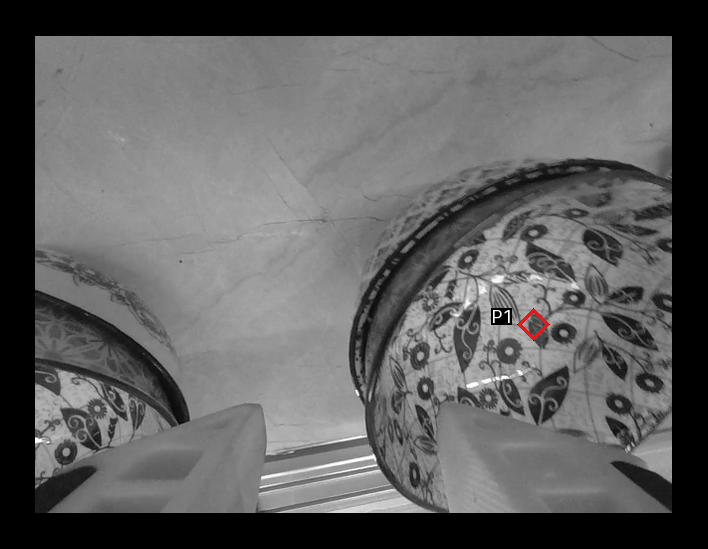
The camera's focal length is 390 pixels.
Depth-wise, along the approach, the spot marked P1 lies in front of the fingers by 2 inches.
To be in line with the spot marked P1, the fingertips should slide 3 inches to the right.
